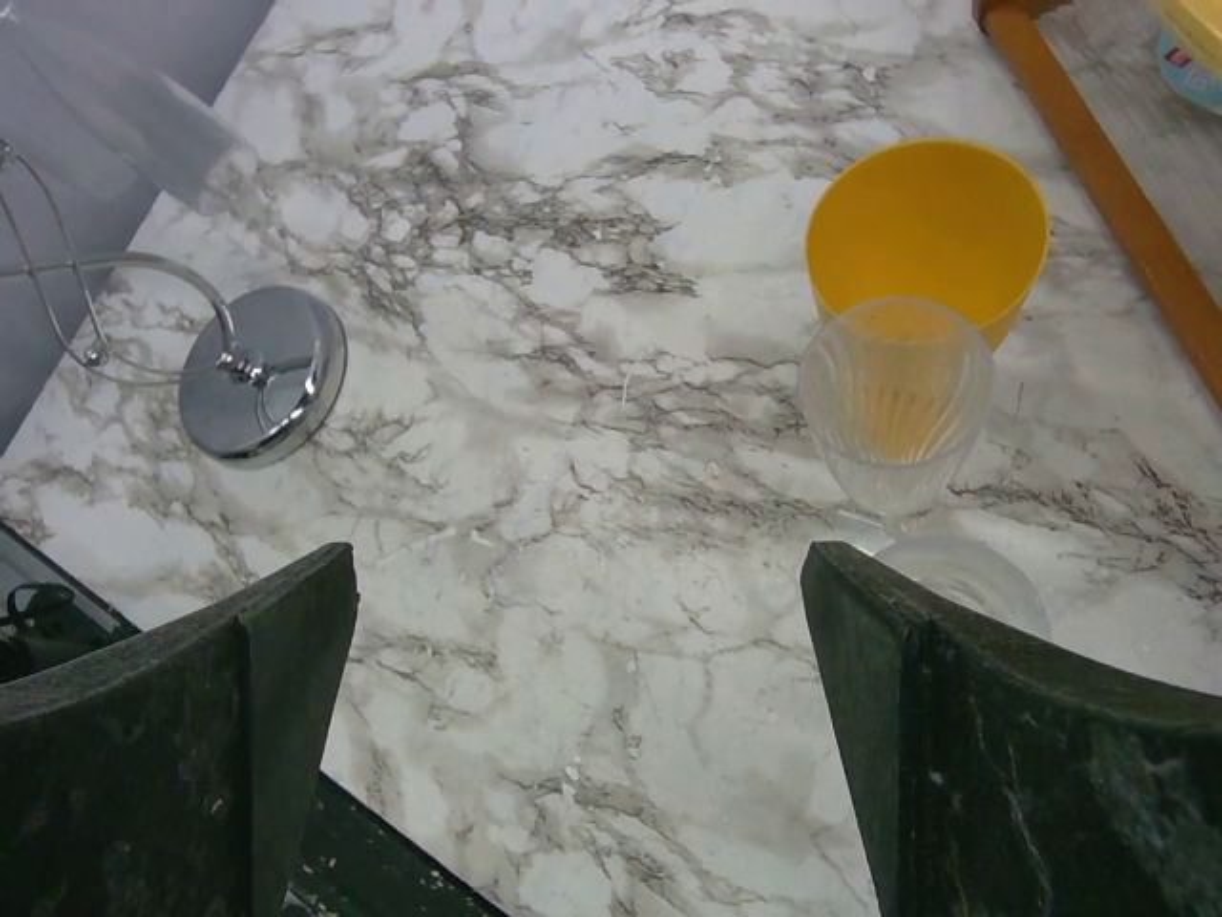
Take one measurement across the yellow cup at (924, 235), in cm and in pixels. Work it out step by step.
Actual size ≈ 8.2 cm
Opposite edges: (812, 216), (1045, 256)
Apparent size = √((1045 - 812)² + (256 - 216)²) = 236 px
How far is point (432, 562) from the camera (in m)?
0.49
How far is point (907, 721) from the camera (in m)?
0.10
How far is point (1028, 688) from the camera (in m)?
0.07
